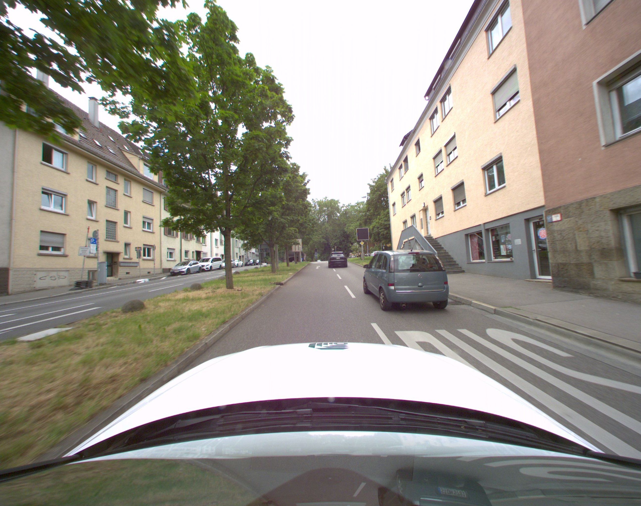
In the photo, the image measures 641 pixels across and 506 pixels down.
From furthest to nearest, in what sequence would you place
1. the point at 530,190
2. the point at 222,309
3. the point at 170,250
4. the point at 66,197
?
the point at 170,250 → the point at 66,197 → the point at 530,190 → the point at 222,309

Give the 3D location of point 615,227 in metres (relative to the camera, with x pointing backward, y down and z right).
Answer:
(-5.42, -0.53, 6.57)

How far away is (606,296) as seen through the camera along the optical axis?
5.53 meters

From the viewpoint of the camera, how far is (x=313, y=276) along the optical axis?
15.8 m

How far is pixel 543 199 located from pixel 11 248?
85.4 feet

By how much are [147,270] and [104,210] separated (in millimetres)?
7163

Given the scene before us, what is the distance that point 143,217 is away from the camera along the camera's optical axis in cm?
2520

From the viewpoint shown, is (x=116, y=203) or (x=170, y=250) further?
(x=170, y=250)

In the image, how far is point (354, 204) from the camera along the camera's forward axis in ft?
223

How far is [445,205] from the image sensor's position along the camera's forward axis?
1474 centimetres

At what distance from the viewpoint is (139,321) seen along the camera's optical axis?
5019mm

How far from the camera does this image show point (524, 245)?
886cm

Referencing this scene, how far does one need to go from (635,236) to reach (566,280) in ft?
5.40

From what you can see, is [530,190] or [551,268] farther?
[530,190]

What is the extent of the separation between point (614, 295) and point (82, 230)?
1123 inches

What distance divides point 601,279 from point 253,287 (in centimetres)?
1026

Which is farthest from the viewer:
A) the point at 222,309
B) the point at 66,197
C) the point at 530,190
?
the point at 66,197

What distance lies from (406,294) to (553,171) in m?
5.66

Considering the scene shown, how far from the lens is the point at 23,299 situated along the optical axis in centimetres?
1238

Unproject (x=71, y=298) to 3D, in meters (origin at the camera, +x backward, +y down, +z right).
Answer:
(-11.72, 2.27, -12.40)

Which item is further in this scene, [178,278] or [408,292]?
[178,278]

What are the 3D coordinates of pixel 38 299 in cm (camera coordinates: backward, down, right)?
(-1264, 249, -1508)

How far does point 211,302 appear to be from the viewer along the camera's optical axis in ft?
24.0
